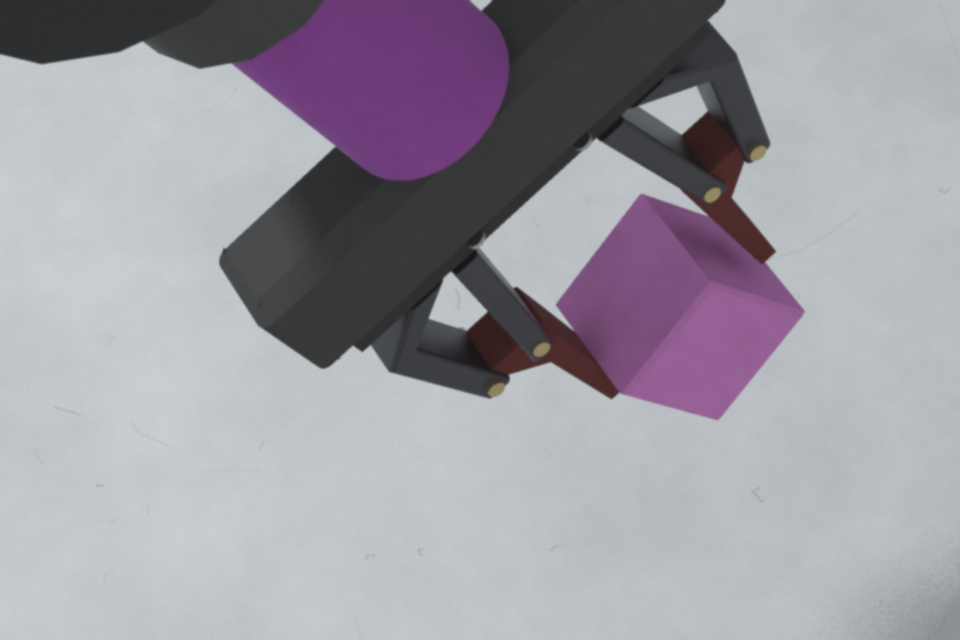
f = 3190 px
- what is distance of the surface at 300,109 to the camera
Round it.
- About 69 cm from the camera.
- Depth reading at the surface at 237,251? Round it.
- Close to 74 cm.
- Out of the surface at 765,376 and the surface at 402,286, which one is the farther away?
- Looks like the surface at 765,376.
